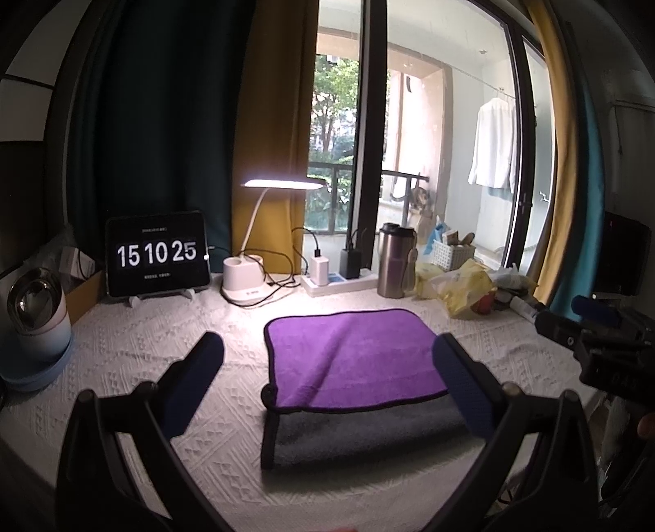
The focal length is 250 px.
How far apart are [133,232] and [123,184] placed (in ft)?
0.446

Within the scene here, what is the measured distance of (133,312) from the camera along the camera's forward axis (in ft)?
1.250

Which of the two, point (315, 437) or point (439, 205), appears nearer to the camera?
point (315, 437)

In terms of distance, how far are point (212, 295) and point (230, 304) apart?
5.8 centimetres

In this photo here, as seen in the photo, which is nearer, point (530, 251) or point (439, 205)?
point (530, 251)

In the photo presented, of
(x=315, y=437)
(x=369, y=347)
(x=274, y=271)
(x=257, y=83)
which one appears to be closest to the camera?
(x=315, y=437)

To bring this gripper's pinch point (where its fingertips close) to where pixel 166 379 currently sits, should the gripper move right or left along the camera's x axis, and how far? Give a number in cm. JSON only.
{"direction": "left", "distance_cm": 5.6}

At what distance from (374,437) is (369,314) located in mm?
290

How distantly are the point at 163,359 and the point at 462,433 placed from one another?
40.7 centimetres

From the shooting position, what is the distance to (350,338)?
1.317 ft

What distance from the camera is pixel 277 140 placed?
468mm

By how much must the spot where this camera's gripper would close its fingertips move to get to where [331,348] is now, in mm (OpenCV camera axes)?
(10, 92, 234)

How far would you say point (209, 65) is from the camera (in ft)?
1.222

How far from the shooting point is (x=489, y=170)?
1.544 meters

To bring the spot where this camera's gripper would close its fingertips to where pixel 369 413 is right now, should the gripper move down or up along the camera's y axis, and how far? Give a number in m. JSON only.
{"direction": "down", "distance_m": 0.136}

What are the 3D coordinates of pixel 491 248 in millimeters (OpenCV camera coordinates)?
(1617, -158, 2048)

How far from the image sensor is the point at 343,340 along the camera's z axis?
39.3 centimetres

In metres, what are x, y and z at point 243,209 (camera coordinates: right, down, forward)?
(-0.180, -0.121, 0.527)

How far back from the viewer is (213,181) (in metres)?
0.507

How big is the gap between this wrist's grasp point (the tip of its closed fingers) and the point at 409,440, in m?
0.184

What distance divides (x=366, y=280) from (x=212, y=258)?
14.92 inches

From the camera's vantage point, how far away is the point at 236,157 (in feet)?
1.578

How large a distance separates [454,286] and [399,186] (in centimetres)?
221.3

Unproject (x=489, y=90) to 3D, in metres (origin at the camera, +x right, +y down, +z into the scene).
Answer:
(1.434, -1.519, 1.426)

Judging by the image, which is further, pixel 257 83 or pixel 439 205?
pixel 439 205

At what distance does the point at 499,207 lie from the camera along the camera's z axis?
73.34 inches

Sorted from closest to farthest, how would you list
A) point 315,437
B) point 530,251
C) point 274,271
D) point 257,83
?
point 315,437, point 257,83, point 274,271, point 530,251
